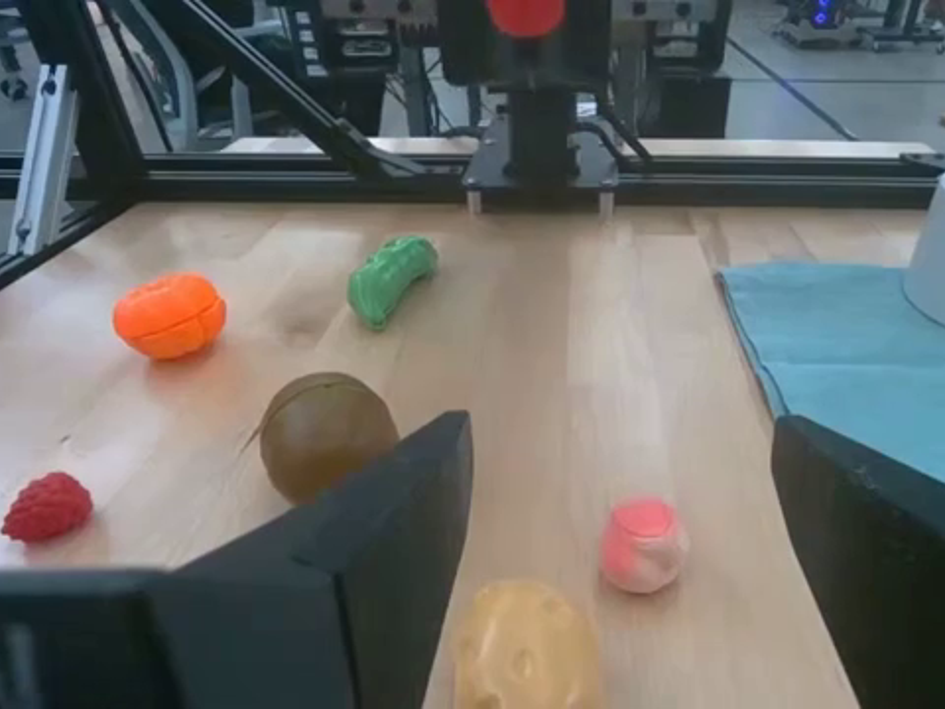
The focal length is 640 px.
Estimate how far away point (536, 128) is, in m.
0.504
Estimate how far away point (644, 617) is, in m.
0.222
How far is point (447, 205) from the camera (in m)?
0.537
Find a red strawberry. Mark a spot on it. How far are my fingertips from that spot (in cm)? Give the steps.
Where the fingertips would meet: pixel (626, 458), depth ≈ 10.9 cm
Red strawberry: pixel (52, 505), depth ≈ 24.4 cm
Forward = object depth − fingertip depth = 24.4 − 10.9 = 13.5 cm
Right of the fingertips ≈ -20.7 cm
Down from the fingertips ≈ 4.1 cm
Straight-line distance = √(forward² + right² + down²) = √(13.5² + (-20.7)² + 4.1²) = 25.1 cm
